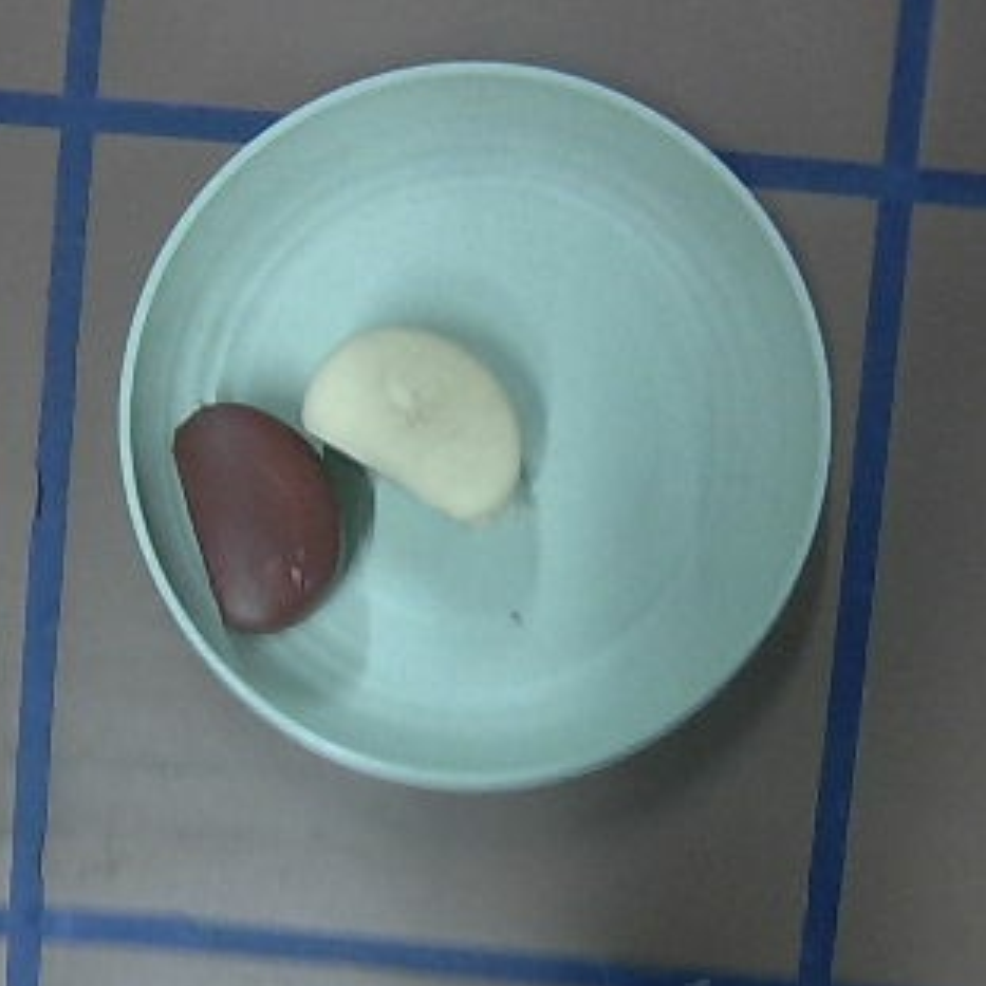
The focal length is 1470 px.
Q1. Is the plate at (502, 207) more than 15cm in width?
A1. Yes.

Q2. How far back from the lens is the plate at (502, 207)?
A2. Around 42.9cm.

